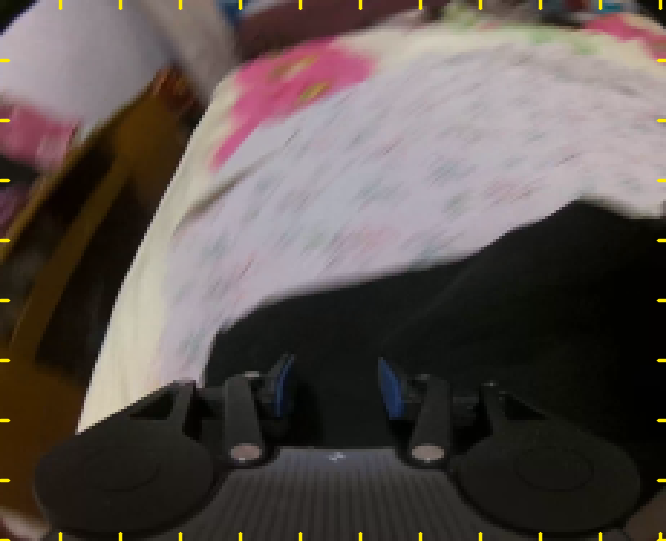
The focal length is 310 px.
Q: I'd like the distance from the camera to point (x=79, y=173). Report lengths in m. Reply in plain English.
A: I'd say 0.546 metres.
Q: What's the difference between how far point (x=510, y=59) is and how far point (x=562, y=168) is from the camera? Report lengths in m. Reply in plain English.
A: 0.155 metres more distance.
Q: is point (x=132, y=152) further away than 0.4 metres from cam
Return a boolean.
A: True
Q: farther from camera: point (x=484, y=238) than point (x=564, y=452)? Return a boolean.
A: True
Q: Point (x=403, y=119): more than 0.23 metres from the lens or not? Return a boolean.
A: True
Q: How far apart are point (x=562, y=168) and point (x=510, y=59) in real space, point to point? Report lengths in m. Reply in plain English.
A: Around 0.348 metres.
